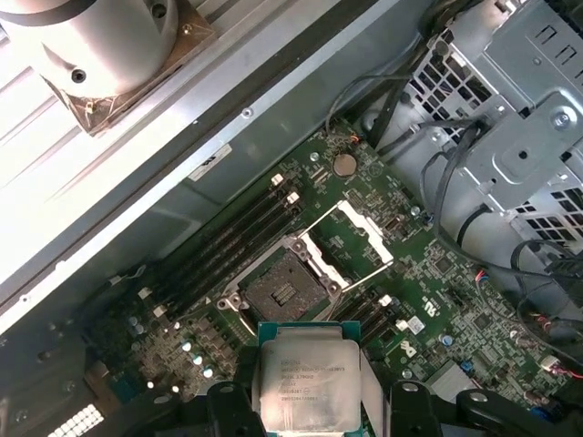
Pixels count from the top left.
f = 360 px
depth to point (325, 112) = 30.3 cm.
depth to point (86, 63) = 30.5 cm.
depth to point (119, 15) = 28.1 cm.
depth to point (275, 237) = 31.8 cm.
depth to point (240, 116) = 17.4 cm.
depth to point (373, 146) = 33.3 cm.
